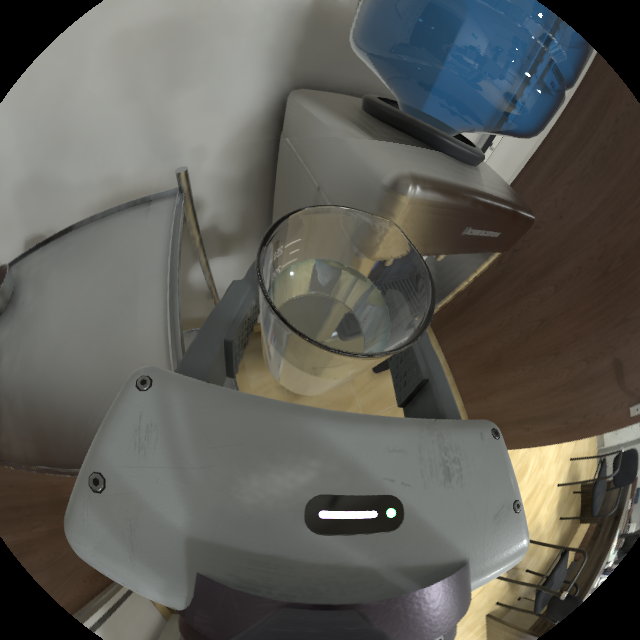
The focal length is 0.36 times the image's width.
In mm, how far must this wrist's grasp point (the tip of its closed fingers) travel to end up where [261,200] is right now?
425

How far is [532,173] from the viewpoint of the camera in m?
0.490

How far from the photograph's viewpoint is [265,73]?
0.690 feet

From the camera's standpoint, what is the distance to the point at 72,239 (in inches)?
8.53

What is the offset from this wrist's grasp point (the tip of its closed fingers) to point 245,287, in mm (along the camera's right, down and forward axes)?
(-38, 9, -47)

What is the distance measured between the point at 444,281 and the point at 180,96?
589 millimetres

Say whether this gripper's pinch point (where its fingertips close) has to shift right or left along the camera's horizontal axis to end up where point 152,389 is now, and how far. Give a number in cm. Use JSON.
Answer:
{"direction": "left", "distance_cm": 4.1}

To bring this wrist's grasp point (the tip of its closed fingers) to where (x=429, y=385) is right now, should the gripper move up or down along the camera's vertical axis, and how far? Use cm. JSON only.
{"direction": "down", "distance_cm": 4.8}

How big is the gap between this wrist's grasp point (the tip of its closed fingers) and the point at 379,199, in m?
0.075

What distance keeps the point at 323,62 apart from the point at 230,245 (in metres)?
0.476

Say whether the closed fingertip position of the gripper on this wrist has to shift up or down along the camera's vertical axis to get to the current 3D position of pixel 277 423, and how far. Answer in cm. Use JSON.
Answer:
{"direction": "down", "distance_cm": 4.3}

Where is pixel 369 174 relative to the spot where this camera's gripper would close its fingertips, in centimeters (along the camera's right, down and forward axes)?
(3.1, -8.6, 0.3)

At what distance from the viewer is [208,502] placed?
0.088 ft

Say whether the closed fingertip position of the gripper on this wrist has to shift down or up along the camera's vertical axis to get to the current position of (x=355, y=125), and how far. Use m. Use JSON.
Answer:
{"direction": "up", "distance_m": 0.157}

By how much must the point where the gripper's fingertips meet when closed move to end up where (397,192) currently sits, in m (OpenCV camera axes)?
(0.047, -0.064, -0.008)

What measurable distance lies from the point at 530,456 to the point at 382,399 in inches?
57.54

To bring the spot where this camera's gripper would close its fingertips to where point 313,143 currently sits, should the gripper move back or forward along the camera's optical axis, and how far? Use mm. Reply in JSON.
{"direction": "forward", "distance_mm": 71}

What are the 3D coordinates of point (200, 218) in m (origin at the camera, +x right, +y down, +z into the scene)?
(-0.268, -0.228, 0.440)

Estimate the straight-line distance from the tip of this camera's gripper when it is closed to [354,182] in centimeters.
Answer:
9.7

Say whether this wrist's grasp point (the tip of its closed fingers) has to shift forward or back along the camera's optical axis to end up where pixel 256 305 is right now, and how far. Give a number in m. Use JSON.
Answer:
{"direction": "back", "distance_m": 0.041}
